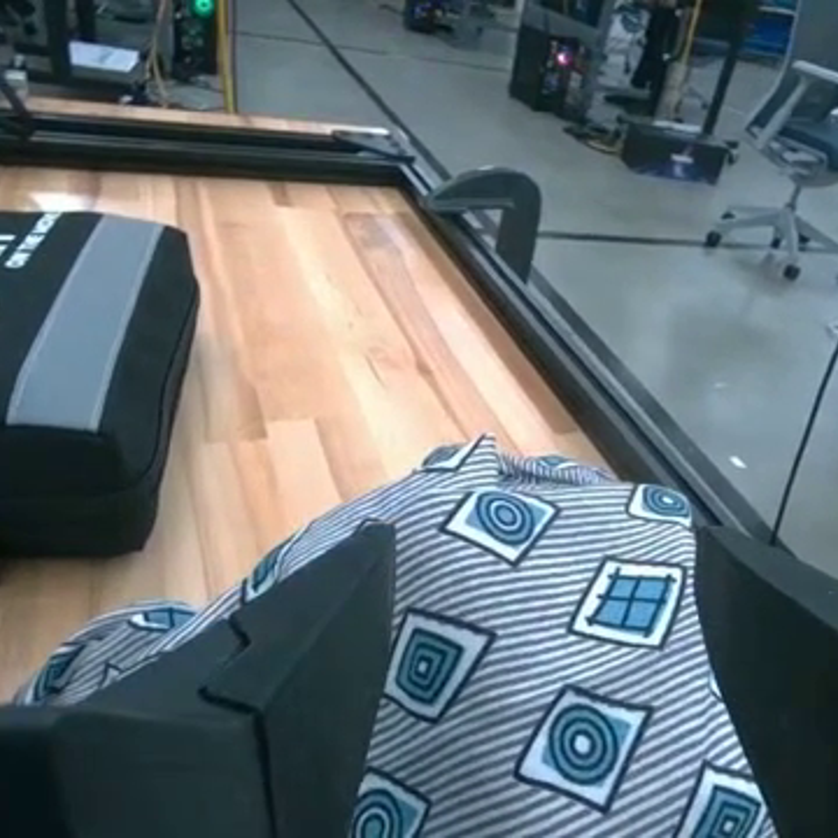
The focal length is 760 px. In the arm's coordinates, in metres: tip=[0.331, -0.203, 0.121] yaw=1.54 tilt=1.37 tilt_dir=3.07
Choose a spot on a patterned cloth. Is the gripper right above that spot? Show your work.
Patterned cloth: pixel (552, 725)
Spot straight below the gripper: (523, 651)
Error right in the image ~ 0.006 m
Error up in the image ~ -0.009 m
Image right, in the arm's axes = (cos(yaw), sin(yaw)) = (cos(1.54), sin(1.54)) = (0.031, 1.000)
Image up, in the arm's axes = (-sin(yaw), cos(yaw)) = (-1.000, 0.031)
Move = error right * image right + error up * image up = 0.006 * (0.031, 1.000) + (-0.009) * (-1.000, 0.031) = (0.009, 0.006) m
Goal = tip + move = (0.331, -0.203) + (0.009, 0.006) = (0.340, -0.197) m
Distance to move = sqrt(0.009**2 + 0.006**2) = 0.011 m
Lined up (within 0.02 m)? 0.011 < 0.02, so yes
